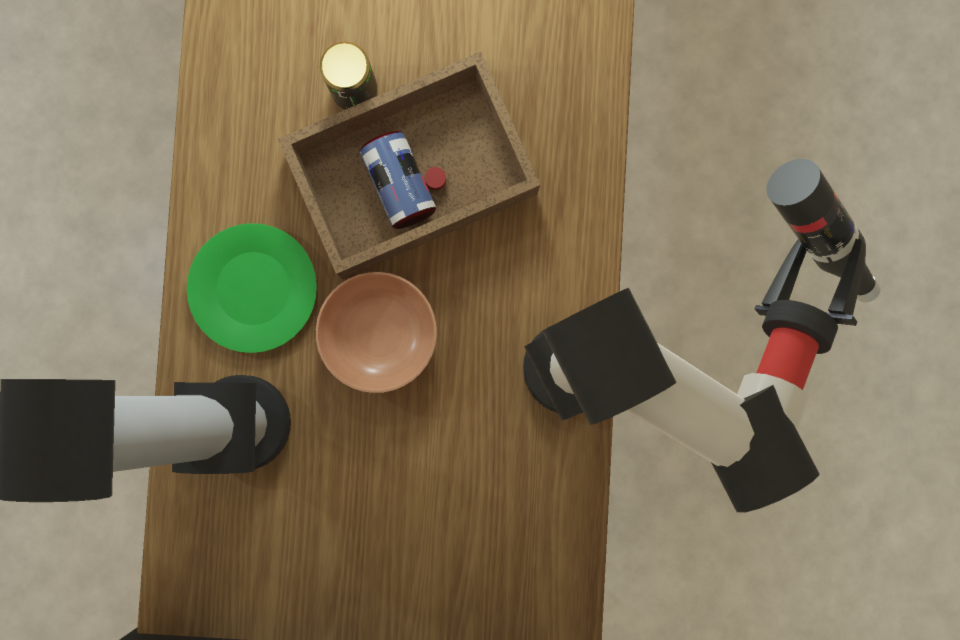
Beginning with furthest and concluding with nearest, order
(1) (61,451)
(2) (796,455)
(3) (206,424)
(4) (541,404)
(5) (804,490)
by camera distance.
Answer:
(5) (804,490) → (4) (541,404) → (3) (206,424) → (2) (796,455) → (1) (61,451)

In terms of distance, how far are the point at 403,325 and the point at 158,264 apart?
1097 mm

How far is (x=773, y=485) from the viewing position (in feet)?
3.841

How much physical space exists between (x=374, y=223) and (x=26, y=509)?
1322 millimetres

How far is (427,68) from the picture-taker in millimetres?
1628

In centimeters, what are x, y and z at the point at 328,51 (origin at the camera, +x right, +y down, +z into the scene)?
(-20.0, -35.4, 150.5)

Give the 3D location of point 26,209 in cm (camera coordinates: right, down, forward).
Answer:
(-99.9, -24.4, 251.9)

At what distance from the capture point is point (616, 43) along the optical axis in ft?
5.345

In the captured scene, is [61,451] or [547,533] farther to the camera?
[547,533]

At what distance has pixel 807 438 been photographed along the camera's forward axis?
97.79 inches

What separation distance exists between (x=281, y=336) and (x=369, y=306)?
129 mm

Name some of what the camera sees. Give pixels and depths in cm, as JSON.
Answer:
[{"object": "plate", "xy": [251, 287], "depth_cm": 160.5}]

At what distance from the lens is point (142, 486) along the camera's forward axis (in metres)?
2.481

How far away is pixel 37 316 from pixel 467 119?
1328 mm

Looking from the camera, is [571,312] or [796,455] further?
[571,312]

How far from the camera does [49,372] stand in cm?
249.7

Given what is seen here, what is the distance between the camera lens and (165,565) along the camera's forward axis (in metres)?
1.586

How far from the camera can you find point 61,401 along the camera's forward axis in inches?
40.41
